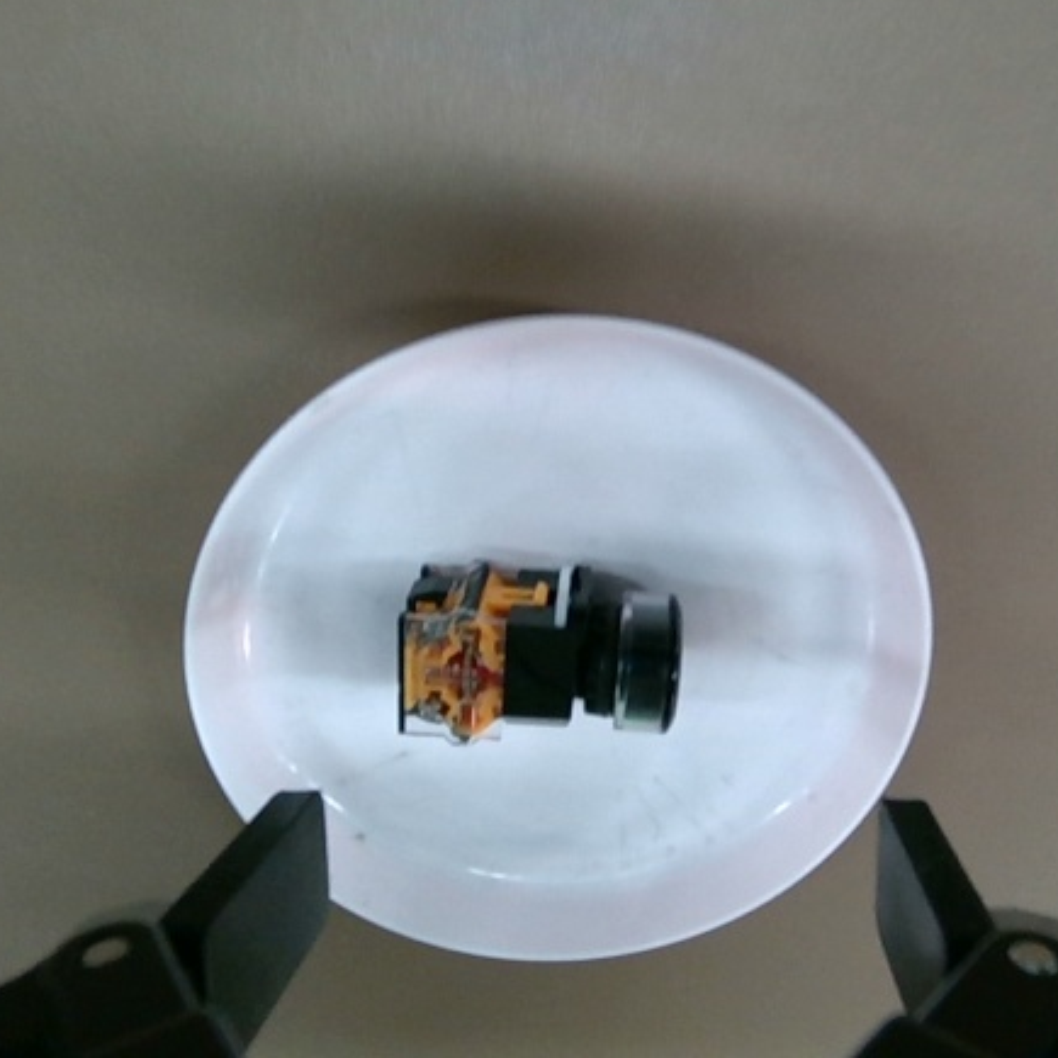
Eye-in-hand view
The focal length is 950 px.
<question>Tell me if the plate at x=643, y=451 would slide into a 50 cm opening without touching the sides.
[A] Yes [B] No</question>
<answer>A</answer>
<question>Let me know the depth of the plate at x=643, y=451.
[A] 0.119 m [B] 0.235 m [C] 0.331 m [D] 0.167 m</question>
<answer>B</answer>
